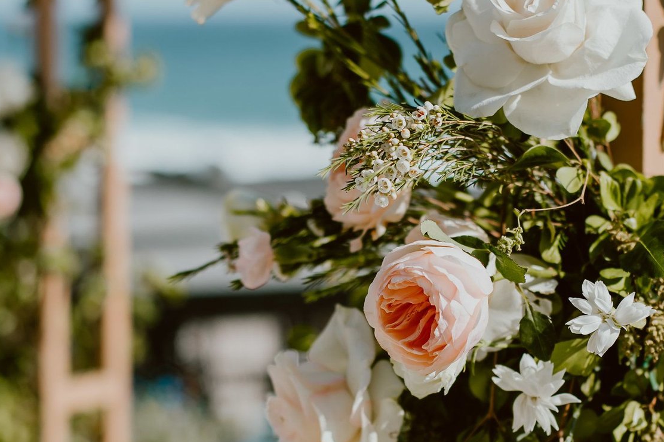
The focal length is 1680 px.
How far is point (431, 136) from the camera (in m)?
0.982
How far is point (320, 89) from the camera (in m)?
1.239
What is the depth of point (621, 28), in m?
0.972
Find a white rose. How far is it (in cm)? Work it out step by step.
Position in the image: (545, 43)
Edge pixels: (453, 53), (651, 30)
Span in pixels = sqrt((651 - 453)^2 + (53 - 30)^2) = 199 px
Physical span ≈ 11.5 cm
Distance from the camera = focal length * physical span / span in pixels = 1680 * 11.5 / 199 = 97.1 cm
